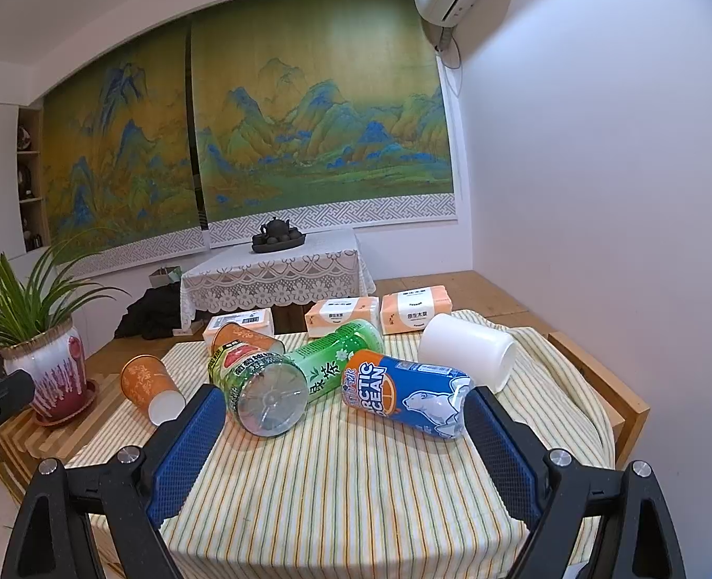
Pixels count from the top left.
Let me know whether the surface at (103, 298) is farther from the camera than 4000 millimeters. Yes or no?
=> No.
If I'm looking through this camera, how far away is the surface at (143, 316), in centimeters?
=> 135.6 centimeters.
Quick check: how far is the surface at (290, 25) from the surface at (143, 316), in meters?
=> 1.833 meters.
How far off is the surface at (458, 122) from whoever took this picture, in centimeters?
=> 163.4 centimeters.
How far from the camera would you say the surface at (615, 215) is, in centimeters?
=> 67.7 centimeters.
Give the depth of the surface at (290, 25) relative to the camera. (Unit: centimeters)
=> 141.4 centimeters.
